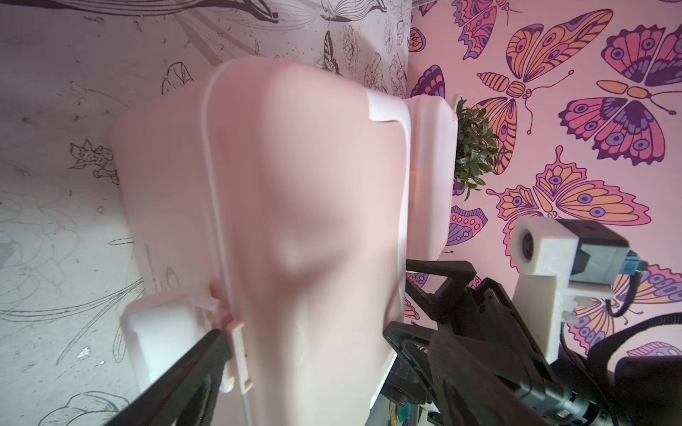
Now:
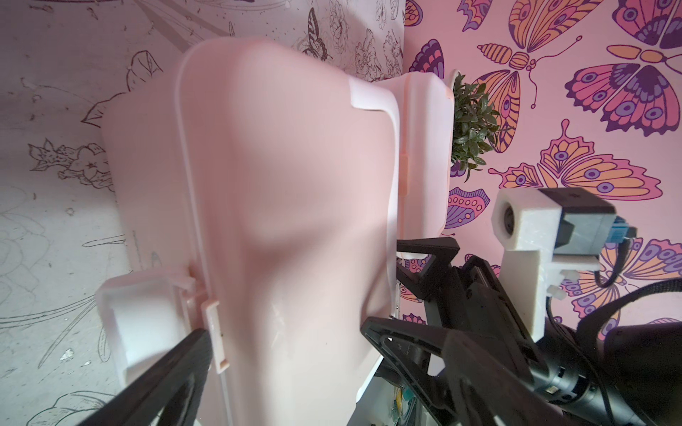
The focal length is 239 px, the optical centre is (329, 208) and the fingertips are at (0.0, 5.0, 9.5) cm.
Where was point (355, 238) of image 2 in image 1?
[371, 256]
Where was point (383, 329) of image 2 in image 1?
[405, 333]
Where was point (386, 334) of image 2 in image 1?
[408, 339]
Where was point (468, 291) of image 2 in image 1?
[481, 308]
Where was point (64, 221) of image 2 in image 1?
[94, 219]
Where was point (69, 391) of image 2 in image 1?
[82, 391]
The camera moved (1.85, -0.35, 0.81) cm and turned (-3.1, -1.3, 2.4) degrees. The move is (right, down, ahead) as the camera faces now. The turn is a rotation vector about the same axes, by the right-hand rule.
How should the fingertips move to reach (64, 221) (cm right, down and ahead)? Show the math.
Same point in image 1: (94, 219)
Lens distortion: small
Without the rotation = (94, 219) rotated by (3.1, 1.3, -2.4) degrees = (105, 215)
Shift in x = 105 - 64 = 41 px
Pixels from centre = 105 - 329 = -224 px
Depth = (focal length · move right - pixels from centre · move ahead) / shift = (239 · 1.85 - (-224) · 0.81) / 41 = (442.15 - (-181.44)) / 41 = 623.59 / 41 = 15.2 cm
Right of the camera = (x - centre x) · depth / focal length = (64 - 329) · 15.2 / 239 = -16.9 cm
Down from the camera = (y - centre y) · depth / focal length = (221 - 208) · 15.2 / 239 = 0.8 cm
From the fingertips = (right, down, depth) - fingertips = (-16.9, 0.8, 15.2) - (0.0, 5.0, 9.5) = (-16.9, -4.2, 5.7) cm
Between the fingers? no
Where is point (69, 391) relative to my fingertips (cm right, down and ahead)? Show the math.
Same point in image 1: (82, 391)
Lens distortion: small
Without the rotation = (82, 391) rotated by (3.1, 1.3, -2.4) degrees = (109, 377)
Shift in x = 109 - 69 = 40 px
Pixels from centre = 109 - 329 = -220 px
Depth = (focal length · move right - pixels from centre · move ahead) / shift = (239 · 1.85 - (-220) · 0.81) / 40 = (442.15 - (-178.2)) / 40 = 620.35 / 40 = 15.5 cm
Right of the camera ≈ -16.9 cm
Down from the camera ≈ 11.2 cm
From the fingertips = (right, down, depth) - fingertips = (-16.9, 11.2, 15.5) - (0.0, 5.0, 9.5) = (-16.9, 6.2, 6.0) cm
Between the fingers? no
